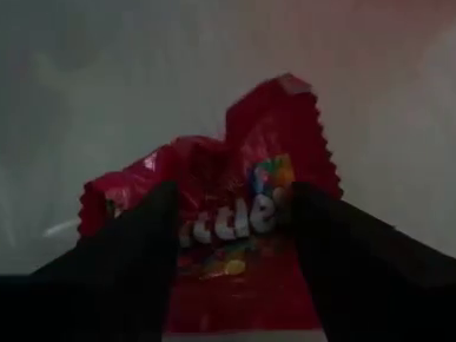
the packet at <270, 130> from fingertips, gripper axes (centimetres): right: 0.8 / up: 1.8 / forward: 0.5
